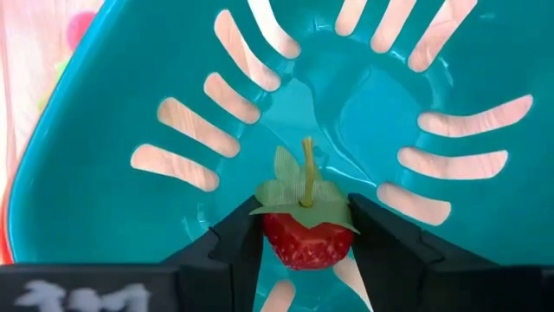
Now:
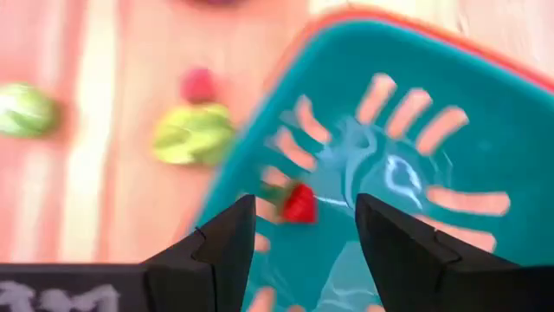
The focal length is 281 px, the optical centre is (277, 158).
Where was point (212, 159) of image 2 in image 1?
hidden
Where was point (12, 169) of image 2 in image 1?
out of view
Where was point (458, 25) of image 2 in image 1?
out of view
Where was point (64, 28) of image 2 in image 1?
out of view
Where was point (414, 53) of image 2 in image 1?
out of view
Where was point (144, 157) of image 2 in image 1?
hidden
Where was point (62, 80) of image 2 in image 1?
out of view
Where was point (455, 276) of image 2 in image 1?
on the gripper
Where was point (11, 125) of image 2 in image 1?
out of view
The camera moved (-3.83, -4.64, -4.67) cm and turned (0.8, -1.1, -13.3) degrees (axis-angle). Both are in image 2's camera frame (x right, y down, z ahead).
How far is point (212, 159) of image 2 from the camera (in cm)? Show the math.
Same point in image 1: hidden, so can't triangulate
Estimated depth ≈ 21.9 cm
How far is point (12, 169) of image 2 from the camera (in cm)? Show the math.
Same point in image 1: out of view, so can't triangulate
Estimated depth ≈ 27.2 cm
